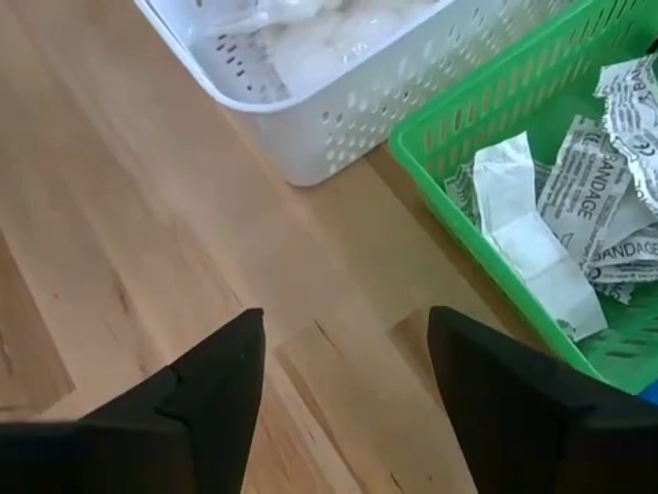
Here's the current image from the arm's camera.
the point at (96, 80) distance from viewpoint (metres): 0.25
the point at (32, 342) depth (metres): 0.21
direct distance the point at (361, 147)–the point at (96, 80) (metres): 0.17
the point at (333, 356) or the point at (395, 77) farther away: point at (333, 356)
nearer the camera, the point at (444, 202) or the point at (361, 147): point at (444, 202)
